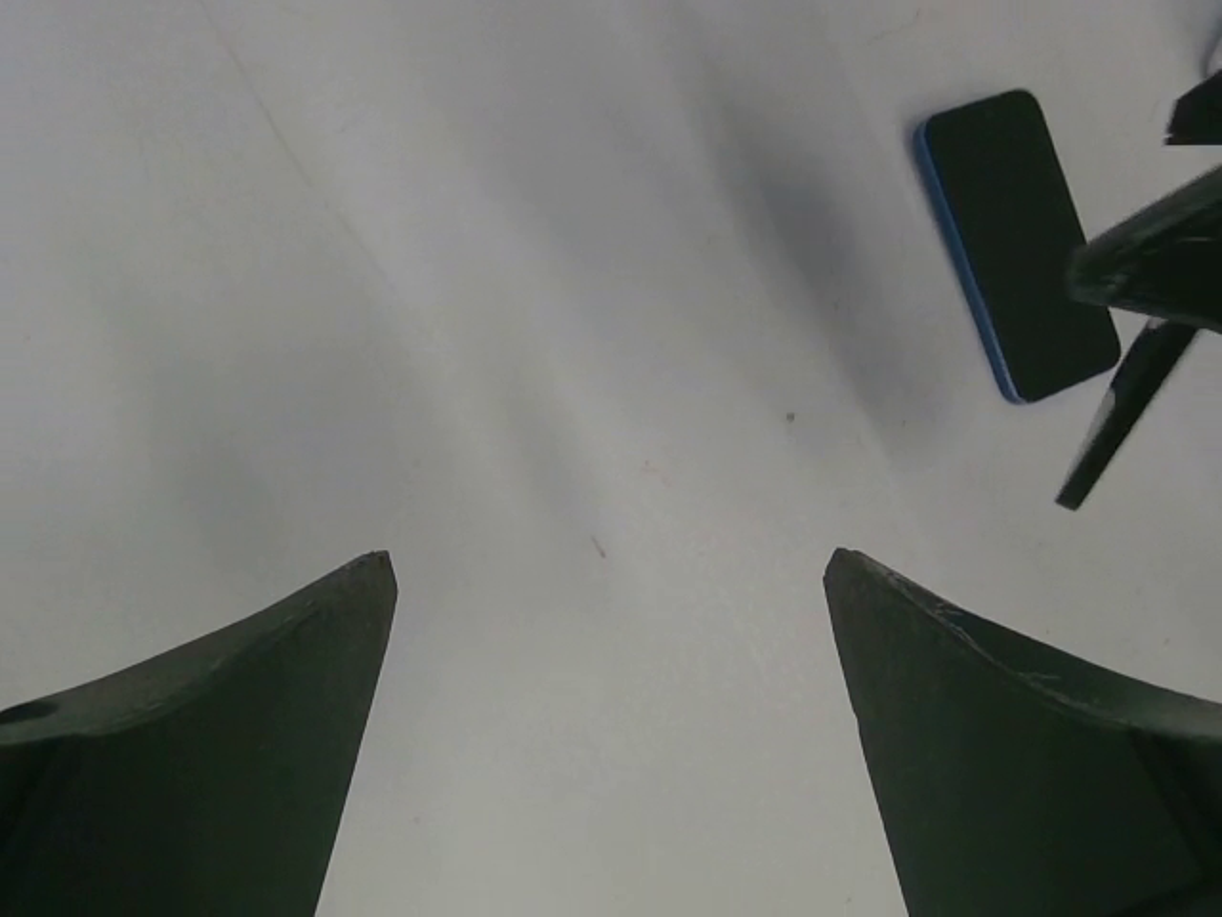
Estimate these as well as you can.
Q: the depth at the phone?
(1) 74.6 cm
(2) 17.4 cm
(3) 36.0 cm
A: 3
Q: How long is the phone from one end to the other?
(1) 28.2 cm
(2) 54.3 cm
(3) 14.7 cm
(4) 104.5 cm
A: 3
